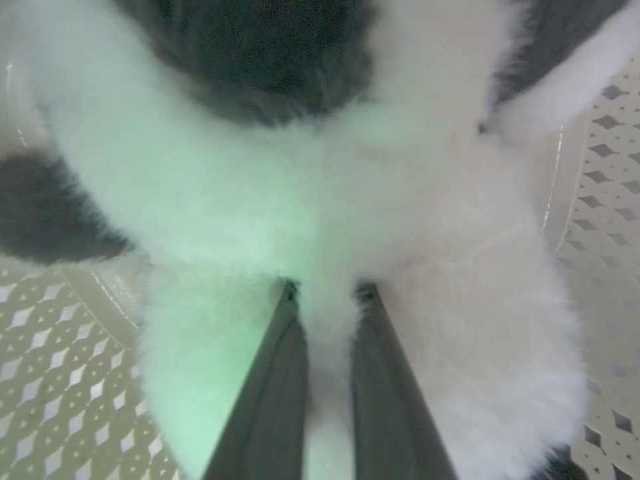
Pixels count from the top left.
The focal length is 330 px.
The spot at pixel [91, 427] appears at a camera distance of 15.2 centimeters.
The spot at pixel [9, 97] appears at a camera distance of 13.5 centimeters.
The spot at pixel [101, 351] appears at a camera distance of 17.0 centimeters.
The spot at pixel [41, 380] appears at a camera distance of 14.3 centimeters.
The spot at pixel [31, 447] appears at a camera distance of 13.1 centimeters.
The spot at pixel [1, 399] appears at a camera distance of 12.8 centimeters.
